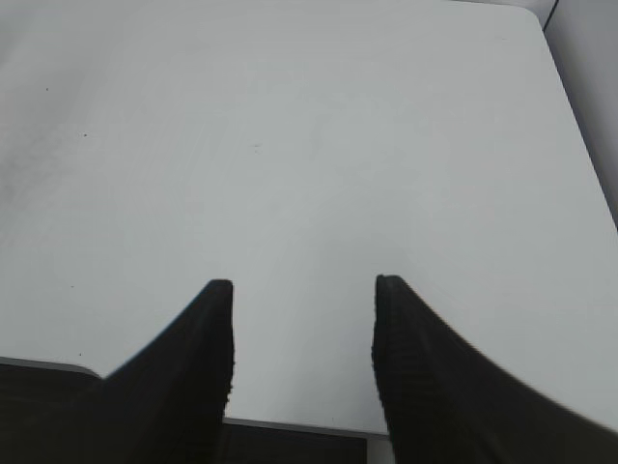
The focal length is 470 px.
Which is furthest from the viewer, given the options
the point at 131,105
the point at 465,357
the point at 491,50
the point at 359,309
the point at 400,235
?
the point at 491,50

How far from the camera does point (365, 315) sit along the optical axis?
36.7cm

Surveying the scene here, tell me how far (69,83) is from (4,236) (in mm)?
198

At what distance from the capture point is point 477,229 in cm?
41.8

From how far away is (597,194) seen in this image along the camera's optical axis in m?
0.448

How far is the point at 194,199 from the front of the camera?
16.90 inches

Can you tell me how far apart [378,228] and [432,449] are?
344 mm

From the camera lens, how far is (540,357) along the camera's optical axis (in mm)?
353

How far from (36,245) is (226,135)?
0.194 metres

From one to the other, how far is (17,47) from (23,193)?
0.224 metres

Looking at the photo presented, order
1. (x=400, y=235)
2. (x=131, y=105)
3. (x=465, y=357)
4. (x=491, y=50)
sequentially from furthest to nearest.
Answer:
(x=491, y=50)
(x=131, y=105)
(x=400, y=235)
(x=465, y=357)

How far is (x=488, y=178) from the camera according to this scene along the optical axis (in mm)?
454

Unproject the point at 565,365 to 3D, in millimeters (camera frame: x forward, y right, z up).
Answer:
(350, 186, -110)

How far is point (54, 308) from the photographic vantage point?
0.361 meters

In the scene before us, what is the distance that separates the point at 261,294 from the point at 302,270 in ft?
0.129

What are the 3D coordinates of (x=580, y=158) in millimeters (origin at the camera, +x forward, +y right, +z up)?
(474, 267, 57)

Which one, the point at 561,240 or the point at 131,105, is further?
the point at 131,105

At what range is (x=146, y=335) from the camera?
1.154ft

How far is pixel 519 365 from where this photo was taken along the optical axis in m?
0.349

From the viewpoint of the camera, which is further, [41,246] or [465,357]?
[41,246]

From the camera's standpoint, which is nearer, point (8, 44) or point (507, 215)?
point (507, 215)

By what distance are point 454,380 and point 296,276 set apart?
31.3cm

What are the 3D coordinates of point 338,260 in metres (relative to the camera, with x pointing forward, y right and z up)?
(0.395, 0.023, -0.038)
